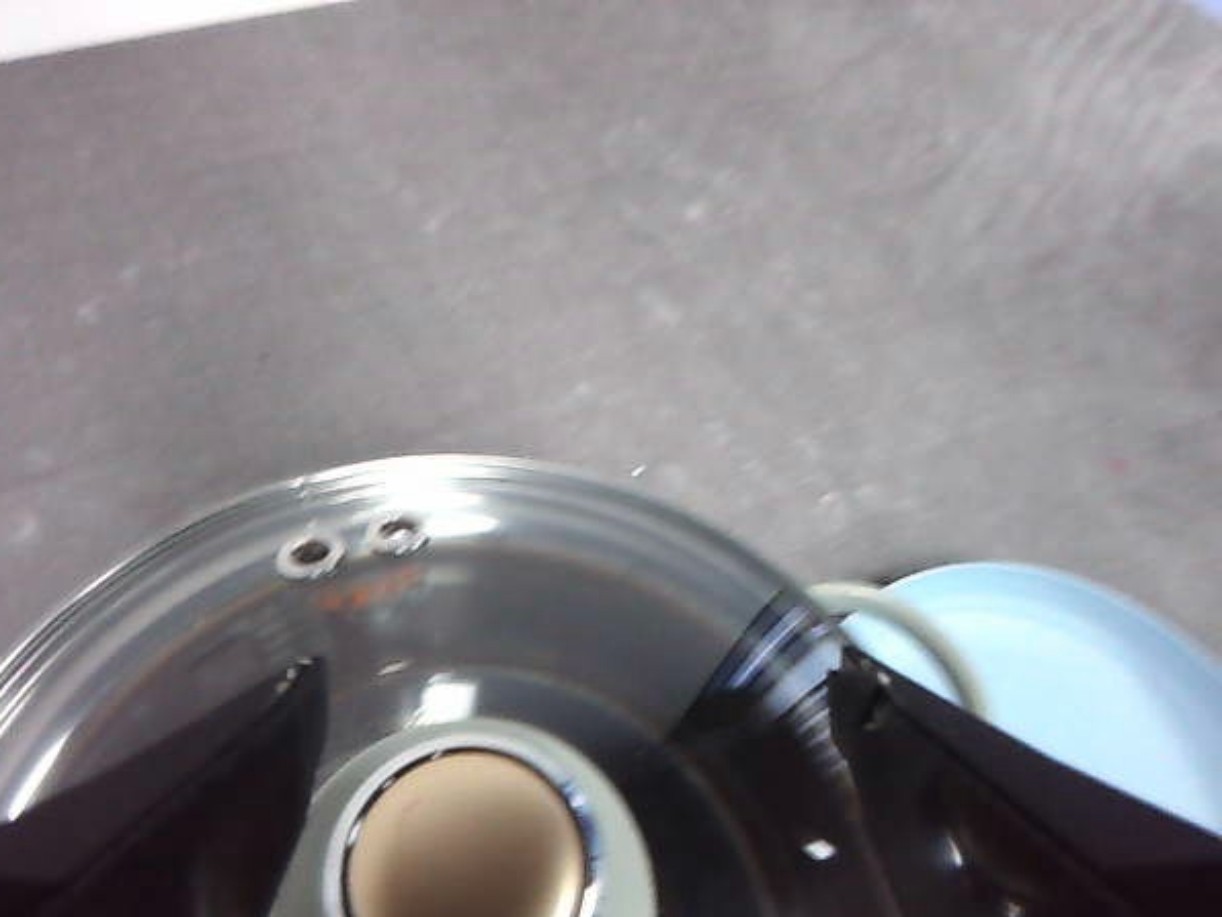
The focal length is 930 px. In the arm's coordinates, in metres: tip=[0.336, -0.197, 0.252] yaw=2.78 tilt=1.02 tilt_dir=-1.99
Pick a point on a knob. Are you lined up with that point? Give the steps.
Knob: pixel (468, 872)
Going straight down, the gripper lands at: (561, 835)
Gap right in the picture ≈ -0.016 m
Gap up in the picture ≈ -0.007 m
Picture right, in the arm's axes = (cos(yaw), sin(yaw)) = (cos(2.78), sin(2.78)) = (-0.935, 0.354)
Picture up, in the arm's axes = (-sin(yaw), cos(yaw)) = (-0.354, -0.935)
Move = gap right × picture right + gap up × picture up = -0.016 × (-0.935, 0.354) + (-0.007) × (-0.354, -0.935) = (0.017, 0.001) m
Target = tip + move = (0.336, -0.197) + (0.017, 0.001) = (0.353, -0.196) m
Distance to move = √(0.017² + 0.001²) = 0.017 m
Lined up (within 0.02 m)? 0.017 < 0.02, so yes
